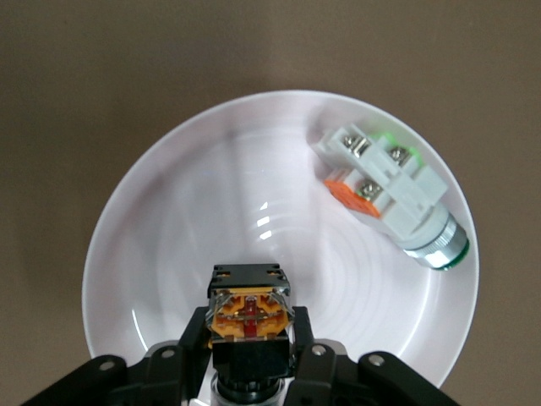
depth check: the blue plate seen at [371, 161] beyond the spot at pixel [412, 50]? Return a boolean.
I can't find the blue plate in this picture.

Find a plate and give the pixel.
[169, 211]

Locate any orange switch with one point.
[250, 308]

